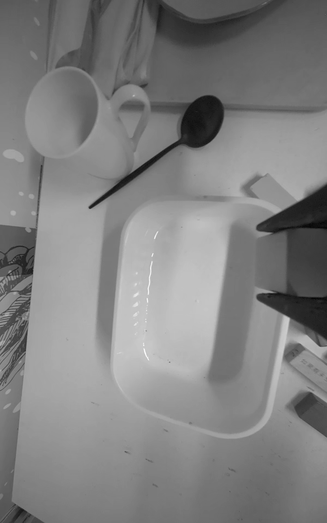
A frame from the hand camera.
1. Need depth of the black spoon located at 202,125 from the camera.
22.1 cm.
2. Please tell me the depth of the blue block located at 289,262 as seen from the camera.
7.7 cm.
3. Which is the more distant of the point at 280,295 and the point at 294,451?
The point at 294,451.
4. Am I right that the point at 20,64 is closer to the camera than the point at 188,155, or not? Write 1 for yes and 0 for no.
0
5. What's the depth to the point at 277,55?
20.8 cm.
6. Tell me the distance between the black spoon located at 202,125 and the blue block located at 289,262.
21.8 cm.
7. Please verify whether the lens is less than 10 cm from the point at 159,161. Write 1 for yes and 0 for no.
0
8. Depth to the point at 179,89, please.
23.9 cm.
